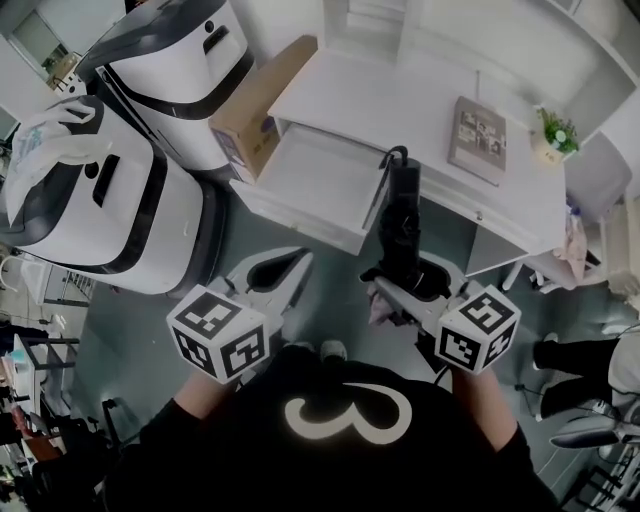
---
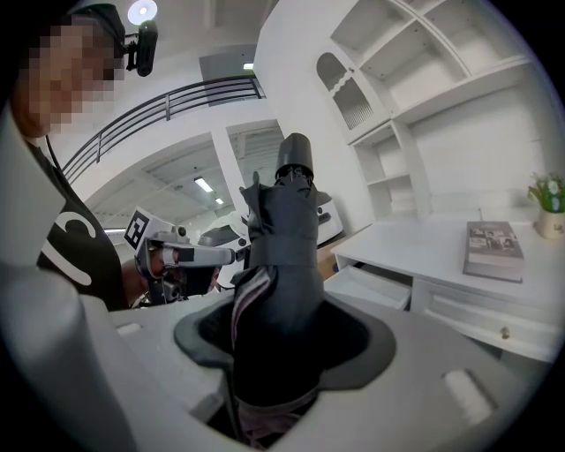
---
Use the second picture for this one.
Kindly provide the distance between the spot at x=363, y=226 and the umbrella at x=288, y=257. approx. 1.283 m
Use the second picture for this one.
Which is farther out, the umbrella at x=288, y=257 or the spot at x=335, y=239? the spot at x=335, y=239
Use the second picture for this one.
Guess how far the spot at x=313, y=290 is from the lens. approx. 0.088 m
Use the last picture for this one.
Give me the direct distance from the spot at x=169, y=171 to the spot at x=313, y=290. approx. 3.399 m
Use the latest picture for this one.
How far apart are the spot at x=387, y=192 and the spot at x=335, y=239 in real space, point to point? approx. 0.574 m
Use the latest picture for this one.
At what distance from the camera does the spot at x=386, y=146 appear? approx. 0.676 m
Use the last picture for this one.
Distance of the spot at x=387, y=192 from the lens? approx. 0.785 m
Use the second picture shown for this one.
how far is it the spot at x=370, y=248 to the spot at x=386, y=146 approx. 0.712 m
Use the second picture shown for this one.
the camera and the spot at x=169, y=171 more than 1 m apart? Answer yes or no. yes
